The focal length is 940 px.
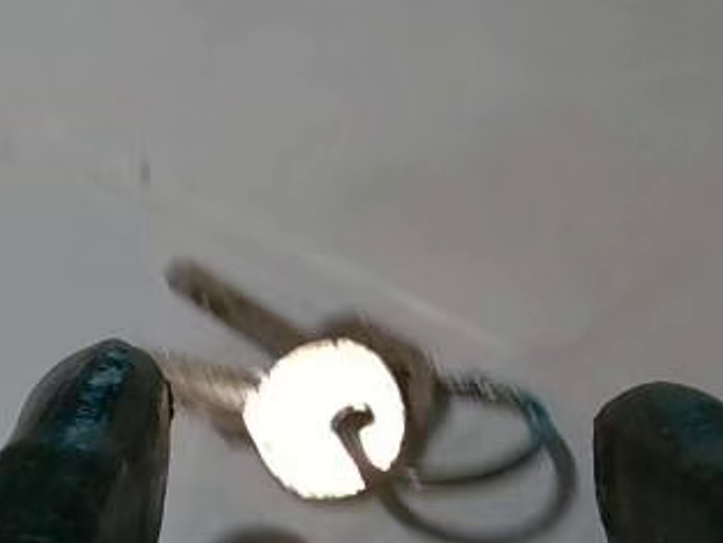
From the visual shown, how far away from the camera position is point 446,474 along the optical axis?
0.131m

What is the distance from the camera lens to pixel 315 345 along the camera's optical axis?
0.145m

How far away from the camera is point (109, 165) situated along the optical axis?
17.8 cm

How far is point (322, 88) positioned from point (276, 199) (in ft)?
0.111

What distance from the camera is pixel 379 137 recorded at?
0.589 feet

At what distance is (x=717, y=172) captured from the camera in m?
0.169

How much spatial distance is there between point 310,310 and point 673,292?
0.057m

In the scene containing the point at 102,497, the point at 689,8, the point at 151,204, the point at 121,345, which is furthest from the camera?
the point at 689,8

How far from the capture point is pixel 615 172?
0.558 feet

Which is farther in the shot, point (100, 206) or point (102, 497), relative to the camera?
point (100, 206)

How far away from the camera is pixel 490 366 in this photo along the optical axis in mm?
141

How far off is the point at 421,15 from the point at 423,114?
0.117 feet

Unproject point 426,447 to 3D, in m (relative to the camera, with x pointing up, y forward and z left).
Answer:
(-0.026, 0.134, -0.009)

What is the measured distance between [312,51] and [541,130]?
2.09 inches

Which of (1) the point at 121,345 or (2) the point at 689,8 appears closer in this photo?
(1) the point at 121,345

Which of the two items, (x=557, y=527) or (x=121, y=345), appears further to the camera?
(x=557, y=527)

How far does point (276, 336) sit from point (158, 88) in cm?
7.3

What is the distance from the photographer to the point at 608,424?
0.320 ft

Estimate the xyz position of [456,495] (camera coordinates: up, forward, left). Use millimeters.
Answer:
(-31, 128, -13)

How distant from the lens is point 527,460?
0.431ft

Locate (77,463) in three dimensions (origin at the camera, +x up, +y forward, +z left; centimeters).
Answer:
(-1.5, 7.1, 2.2)

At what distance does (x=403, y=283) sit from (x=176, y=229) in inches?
1.66

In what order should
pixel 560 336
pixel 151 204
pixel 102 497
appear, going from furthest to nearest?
pixel 151 204
pixel 560 336
pixel 102 497
